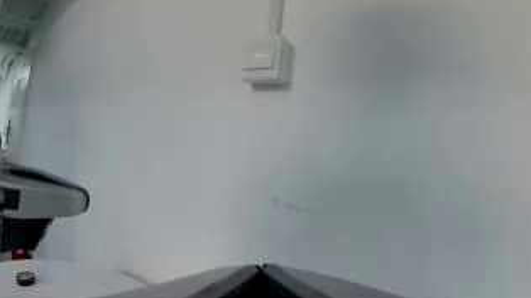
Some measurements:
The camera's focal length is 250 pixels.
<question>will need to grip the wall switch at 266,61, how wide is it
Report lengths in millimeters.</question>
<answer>91mm.</answer>
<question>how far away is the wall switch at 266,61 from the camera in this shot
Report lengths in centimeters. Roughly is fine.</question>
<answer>46cm.</answer>
